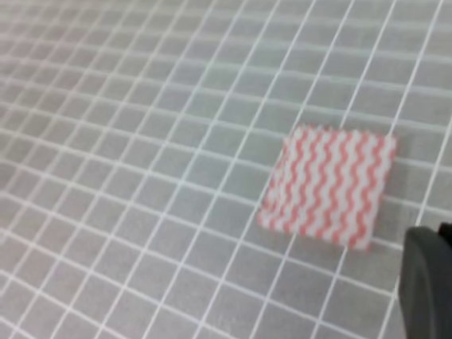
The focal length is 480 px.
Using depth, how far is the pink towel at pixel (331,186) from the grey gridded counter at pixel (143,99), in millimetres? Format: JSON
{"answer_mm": 283}
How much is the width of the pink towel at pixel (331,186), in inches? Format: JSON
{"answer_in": 4.2}
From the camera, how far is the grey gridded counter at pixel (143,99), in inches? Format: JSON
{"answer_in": 23.8}
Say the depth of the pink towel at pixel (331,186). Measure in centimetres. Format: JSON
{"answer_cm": 43.7}
